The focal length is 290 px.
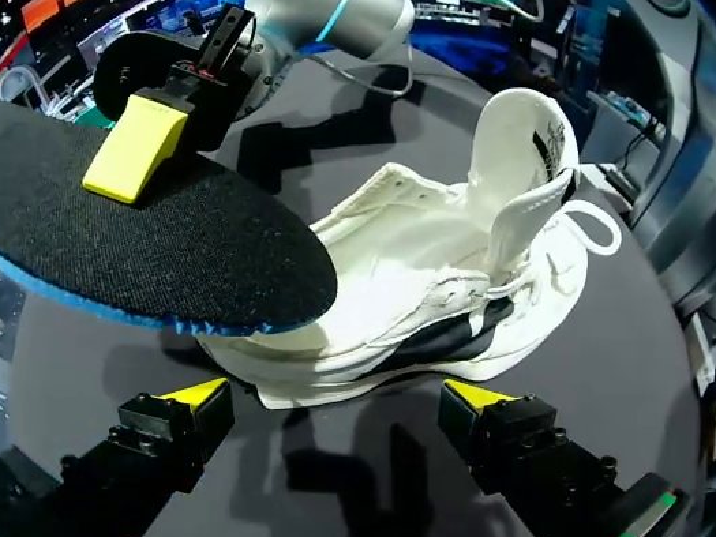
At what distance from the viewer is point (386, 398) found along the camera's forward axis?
0.19 meters

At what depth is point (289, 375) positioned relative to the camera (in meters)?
0.13

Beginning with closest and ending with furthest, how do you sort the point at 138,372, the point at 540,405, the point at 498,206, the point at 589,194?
the point at 540,405
the point at 498,206
the point at 138,372
the point at 589,194

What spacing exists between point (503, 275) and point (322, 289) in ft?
0.28

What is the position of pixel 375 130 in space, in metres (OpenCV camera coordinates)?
(0.026, -0.198, 0.379)

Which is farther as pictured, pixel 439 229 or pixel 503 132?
pixel 439 229

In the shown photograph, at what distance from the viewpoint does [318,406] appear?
0.18 metres

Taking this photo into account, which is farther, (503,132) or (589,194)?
(589,194)

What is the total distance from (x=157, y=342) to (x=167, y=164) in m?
0.20

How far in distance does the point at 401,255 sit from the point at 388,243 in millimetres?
14

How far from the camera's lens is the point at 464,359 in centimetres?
16.8

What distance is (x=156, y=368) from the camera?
0.657 ft

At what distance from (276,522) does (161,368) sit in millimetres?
161

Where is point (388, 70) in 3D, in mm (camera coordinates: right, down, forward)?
(72, -458, 550)

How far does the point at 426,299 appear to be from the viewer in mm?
111

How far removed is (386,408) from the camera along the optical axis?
0.18 meters

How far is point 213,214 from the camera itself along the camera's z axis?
0.288 feet

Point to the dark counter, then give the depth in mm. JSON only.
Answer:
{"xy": [374, 514], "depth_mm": 140}

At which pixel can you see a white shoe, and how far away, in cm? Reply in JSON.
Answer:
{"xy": [468, 282], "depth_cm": 11.5}
